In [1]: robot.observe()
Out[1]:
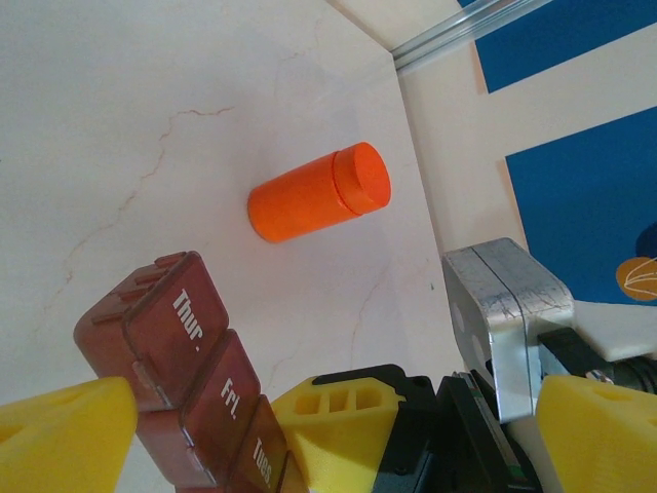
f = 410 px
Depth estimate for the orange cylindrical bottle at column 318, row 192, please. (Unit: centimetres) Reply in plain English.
From the lens, the orange cylindrical bottle at column 318, row 192 is about 29.4 cm away.
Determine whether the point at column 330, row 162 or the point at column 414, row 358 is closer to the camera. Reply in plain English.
From the camera's viewpoint, the closer of the point at column 330, row 162 and the point at column 414, row 358 is the point at column 330, row 162.
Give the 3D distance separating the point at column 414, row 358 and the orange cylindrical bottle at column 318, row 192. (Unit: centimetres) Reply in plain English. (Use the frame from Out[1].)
distance from the point at column 414, row 358 to the orange cylindrical bottle at column 318, row 192 is roughly 30.5 cm
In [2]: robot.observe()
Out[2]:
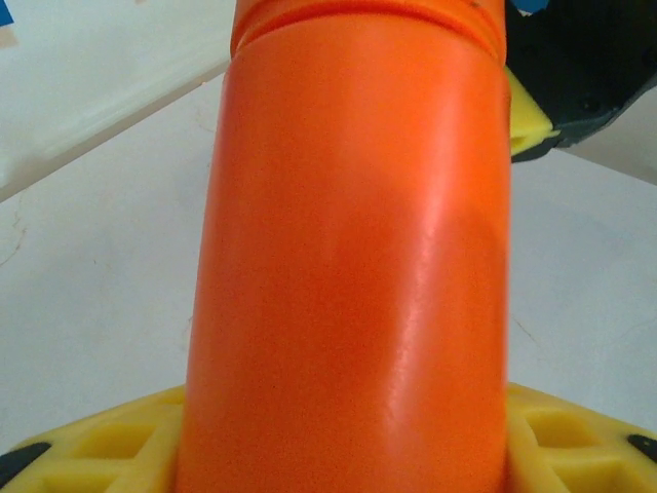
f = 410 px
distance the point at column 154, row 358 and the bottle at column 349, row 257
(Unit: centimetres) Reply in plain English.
Measured in 3D, the distance from the point at column 154, row 358 to the bottle at column 349, row 257 is 28.5 cm.
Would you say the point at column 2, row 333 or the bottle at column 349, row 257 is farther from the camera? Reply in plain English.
When the point at column 2, row 333 and the bottle at column 349, row 257 are compared by camera distance, the farther is the point at column 2, row 333.
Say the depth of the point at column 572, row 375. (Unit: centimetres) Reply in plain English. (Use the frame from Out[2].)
The image puts the point at column 572, row 375 at a depth of 31.8 cm.
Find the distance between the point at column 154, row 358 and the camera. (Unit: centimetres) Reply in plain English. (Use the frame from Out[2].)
Along the camera's viewing axis, the point at column 154, row 358 is 29.4 cm out.
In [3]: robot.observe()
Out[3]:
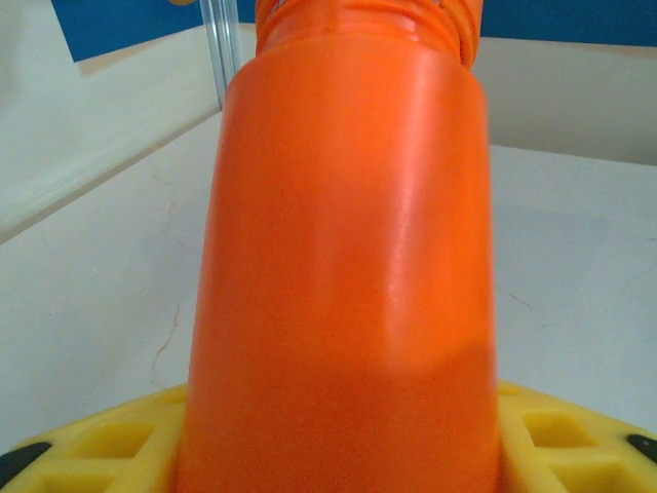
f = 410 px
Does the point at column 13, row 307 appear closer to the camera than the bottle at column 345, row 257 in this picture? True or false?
False
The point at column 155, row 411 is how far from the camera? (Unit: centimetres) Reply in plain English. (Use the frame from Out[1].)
Measured from the camera, the point at column 155, row 411 is 9.5 cm away.
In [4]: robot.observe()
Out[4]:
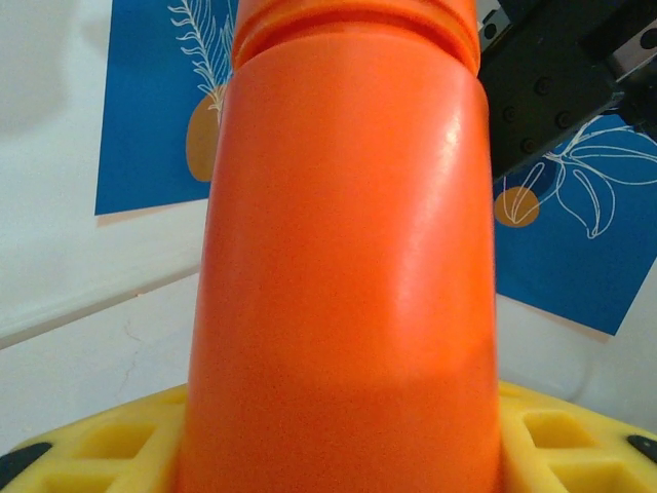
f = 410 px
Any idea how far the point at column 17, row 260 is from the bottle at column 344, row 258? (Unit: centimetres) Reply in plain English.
Between the point at column 17, row 260 and the bottle at column 344, row 258, the distance is 49.3 cm.
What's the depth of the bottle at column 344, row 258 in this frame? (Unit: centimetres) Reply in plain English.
The bottle at column 344, row 258 appears at a camera distance of 5.4 cm.
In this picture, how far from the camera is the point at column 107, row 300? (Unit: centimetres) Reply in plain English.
The point at column 107, row 300 appears at a camera distance of 55.2 cm.
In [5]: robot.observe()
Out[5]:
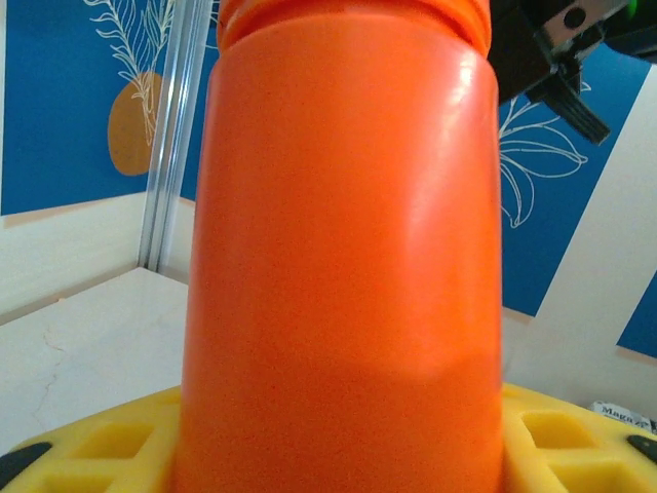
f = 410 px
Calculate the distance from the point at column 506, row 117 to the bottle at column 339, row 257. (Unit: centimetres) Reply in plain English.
From the point at column 506, row 117 to the bottle at column 339, row 257 it is 60.0 cm.
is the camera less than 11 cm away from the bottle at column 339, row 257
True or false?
True
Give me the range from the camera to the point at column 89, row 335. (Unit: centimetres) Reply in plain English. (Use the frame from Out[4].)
The range from the camera to the point at column 89, row 335 is 47.4 cm.
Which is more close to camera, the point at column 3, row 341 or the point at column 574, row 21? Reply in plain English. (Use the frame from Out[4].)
Measured from the camera, the closer of the point at column 3, row 341 and the point at column 574, row 21 is the point at column 574, row 21.
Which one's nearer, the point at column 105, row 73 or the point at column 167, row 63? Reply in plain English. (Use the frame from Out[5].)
Between the point at column 105, row 73 and the point at column 167, row 63, the lens is nearest to the point at column 105, row 73.
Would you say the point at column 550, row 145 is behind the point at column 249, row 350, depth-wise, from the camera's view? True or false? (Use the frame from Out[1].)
True
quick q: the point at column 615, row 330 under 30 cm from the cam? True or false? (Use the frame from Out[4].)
False
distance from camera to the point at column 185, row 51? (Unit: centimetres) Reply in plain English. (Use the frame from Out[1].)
The z-distance from the camera to the point at column 185, row 51 is 32.0 cm.
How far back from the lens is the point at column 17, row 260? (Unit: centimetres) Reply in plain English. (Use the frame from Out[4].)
Looking through the camera, the point at column 17, row 260 is about 42.1 cm away.
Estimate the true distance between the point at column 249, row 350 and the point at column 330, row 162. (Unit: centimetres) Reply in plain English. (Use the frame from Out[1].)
The segment joining the point at column 249, row 350 and the point at column 330, row 162 has a length of 15.2 cm.
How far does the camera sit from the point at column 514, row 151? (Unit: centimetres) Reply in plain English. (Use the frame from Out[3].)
The point at column 514, row 151 sits 53.9 cm from the camera.
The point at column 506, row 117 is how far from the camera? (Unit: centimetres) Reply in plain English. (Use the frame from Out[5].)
The distance between the lens and the point at column 506, row 117 is 56.7 cm.
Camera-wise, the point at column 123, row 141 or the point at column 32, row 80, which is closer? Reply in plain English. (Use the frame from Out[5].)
Comparing the point at column 123, row 141 with the point at column 32, row 80, the nearer to the camera is the point at column 32, row 80.
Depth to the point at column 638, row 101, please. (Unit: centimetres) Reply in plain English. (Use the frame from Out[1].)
The estimated depth of the point at column 638, row 101 from the camera is 55.7 cm.
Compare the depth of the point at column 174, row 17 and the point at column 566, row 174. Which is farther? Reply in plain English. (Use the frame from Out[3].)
When the point at column 174, row 17 and the point at column 566, row 174 are compared by camera distance, the farther is the point at column 174, row 17.
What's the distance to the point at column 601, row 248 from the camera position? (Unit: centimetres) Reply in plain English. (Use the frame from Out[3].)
Looking through the camera, the point at column 601, row 248 is about 37.3 cm away.
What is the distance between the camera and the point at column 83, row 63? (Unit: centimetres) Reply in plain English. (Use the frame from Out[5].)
From the look of it, the point at column 83, row 63 is 48.3 cm from the camera.
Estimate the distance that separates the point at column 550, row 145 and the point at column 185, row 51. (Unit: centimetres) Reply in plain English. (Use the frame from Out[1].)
Taking depth into account, the point at column 550, row 145 and the point at column 185, row 51 are 54.4 cm apart.
